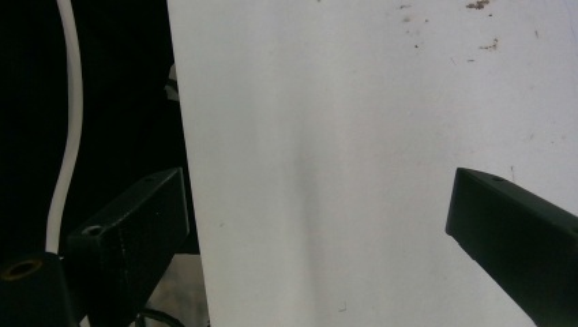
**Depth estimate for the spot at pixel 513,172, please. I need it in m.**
Estimated at 0.213 metres.

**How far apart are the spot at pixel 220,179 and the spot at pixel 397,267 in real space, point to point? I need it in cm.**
roughly 14.6 centimetres

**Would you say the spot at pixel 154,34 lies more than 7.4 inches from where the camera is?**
Yes

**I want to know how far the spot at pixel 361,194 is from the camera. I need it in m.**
I'd say 0.219 metres.

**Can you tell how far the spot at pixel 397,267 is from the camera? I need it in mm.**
Estimated at 215 millimetres.

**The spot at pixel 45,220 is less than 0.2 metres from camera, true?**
No

